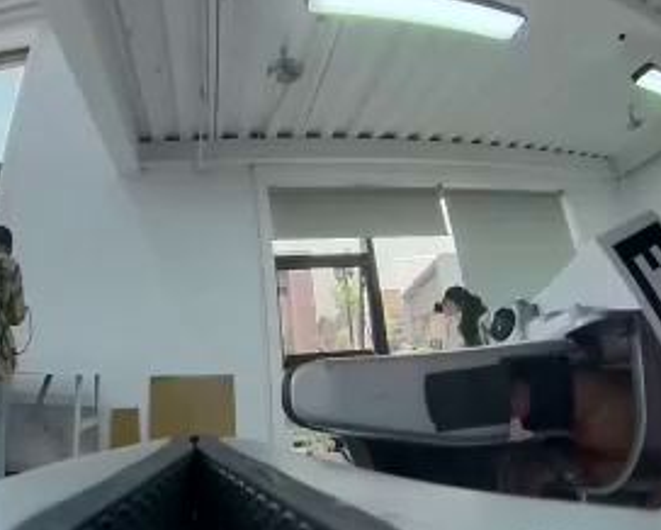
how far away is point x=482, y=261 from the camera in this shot About 3.63 m
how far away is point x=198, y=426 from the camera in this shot About 2.29 m
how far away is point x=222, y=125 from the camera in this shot About 2.66 m
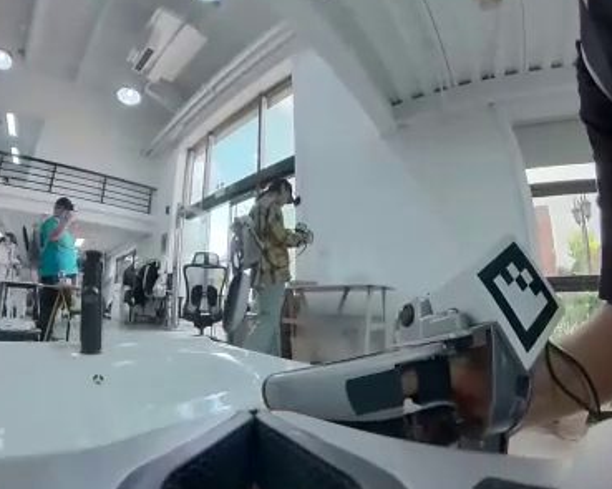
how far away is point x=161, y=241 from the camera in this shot About 4.98 m
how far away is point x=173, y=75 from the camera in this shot About 4.15 m
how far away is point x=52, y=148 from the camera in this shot About 3.71 m
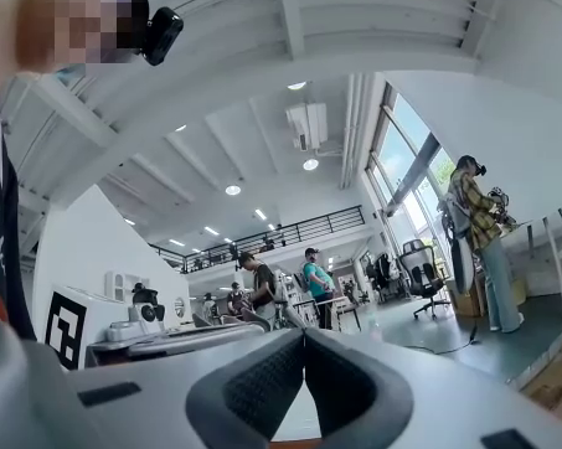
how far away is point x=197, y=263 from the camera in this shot About 7.01 m
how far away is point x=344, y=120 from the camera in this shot About 4.89 m
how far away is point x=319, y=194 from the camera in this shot About 6.95 m
